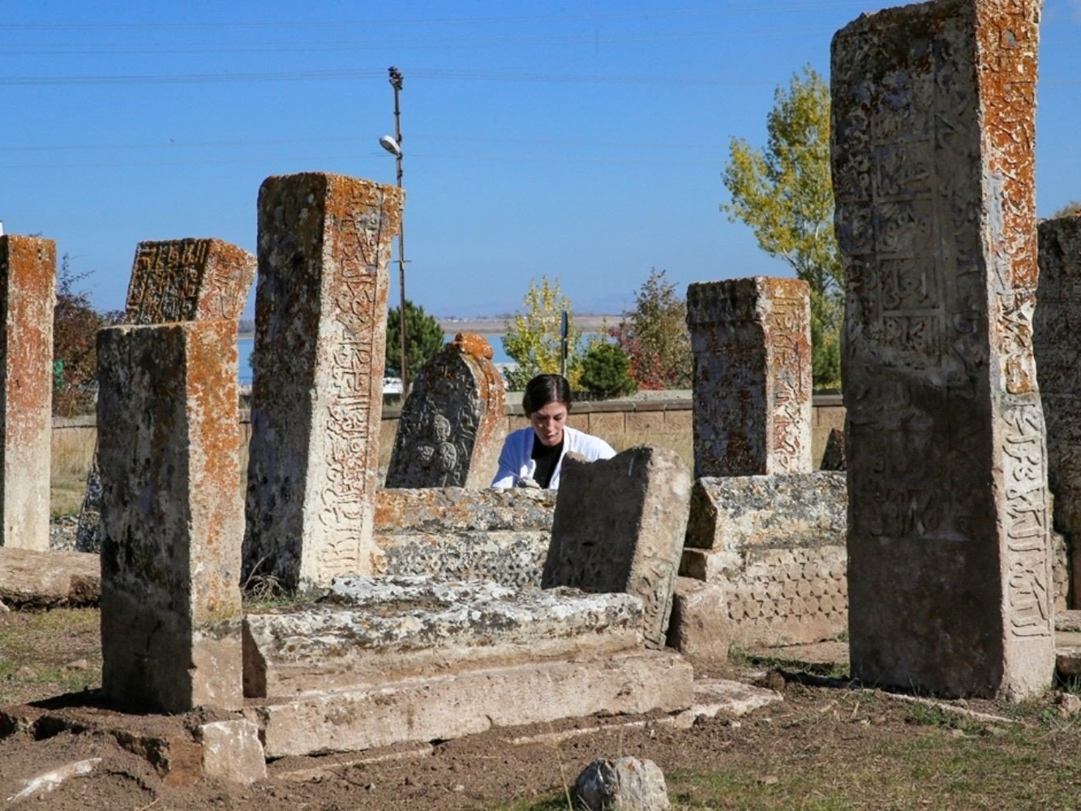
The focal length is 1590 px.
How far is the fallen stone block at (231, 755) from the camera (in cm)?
529.3
